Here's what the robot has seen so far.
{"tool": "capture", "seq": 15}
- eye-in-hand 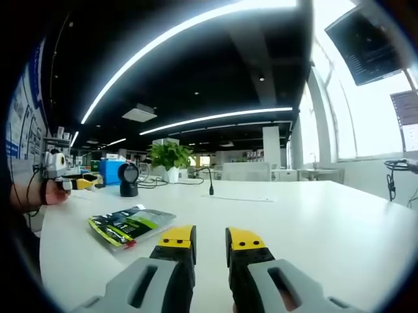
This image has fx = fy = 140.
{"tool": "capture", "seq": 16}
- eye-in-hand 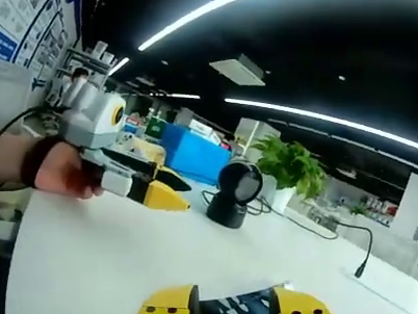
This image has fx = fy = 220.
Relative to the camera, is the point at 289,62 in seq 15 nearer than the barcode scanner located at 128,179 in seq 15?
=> No
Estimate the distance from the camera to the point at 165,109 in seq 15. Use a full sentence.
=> The z-distance from the camera to the point at 165,109 in seq 15 is 3.9m.
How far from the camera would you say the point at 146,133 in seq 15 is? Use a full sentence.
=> From where the picture was taken, the point at 146,133 in seq 15 is about 5.1m away.
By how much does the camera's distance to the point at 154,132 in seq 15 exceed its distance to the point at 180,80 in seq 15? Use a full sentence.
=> The point at 154,132 in seq 15 sits deeper in the scene than the point at 180,80 in seq 15, by 2.4m.
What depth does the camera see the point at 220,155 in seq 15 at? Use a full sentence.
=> As far as I can tell, the point at 220,155 in seq 15 is 5.2m from the camera.
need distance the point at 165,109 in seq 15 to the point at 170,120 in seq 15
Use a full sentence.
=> A straight line from the point at 165,109 in seq 15 to the point at 170,120 in seq 15 would be 0.7m long.
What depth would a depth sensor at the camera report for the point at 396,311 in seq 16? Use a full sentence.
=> The distance between the lens and the point at 396,311 in seq 16 is 0.2m.
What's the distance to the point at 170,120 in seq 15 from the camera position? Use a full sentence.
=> The point at 170,120 in seq 15 has a depth from the camera of 4.6m.
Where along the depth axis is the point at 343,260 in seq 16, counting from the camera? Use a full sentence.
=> From the lens, the point at 343,260 in seq 16 is about 0.5m away.
